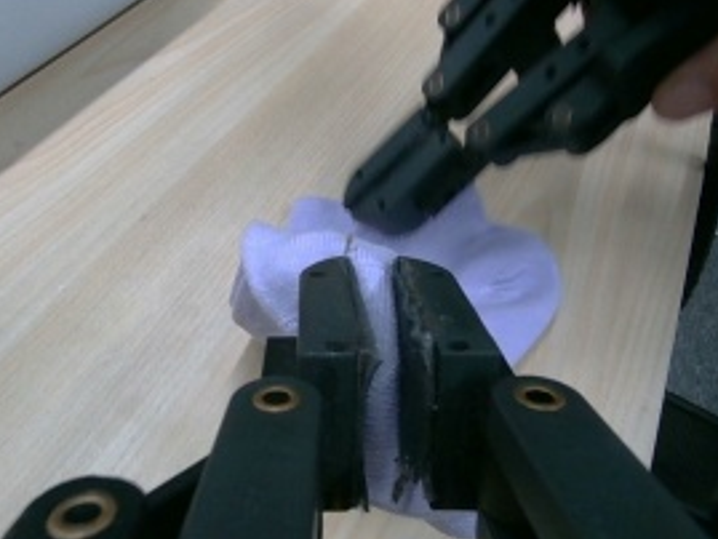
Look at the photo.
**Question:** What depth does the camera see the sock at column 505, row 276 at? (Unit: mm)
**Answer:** 211 mm

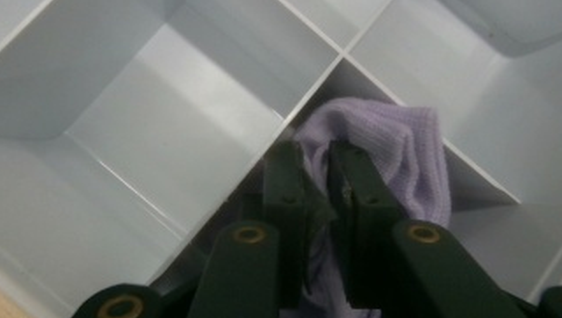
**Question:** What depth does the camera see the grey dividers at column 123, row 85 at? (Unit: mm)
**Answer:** 140 mm

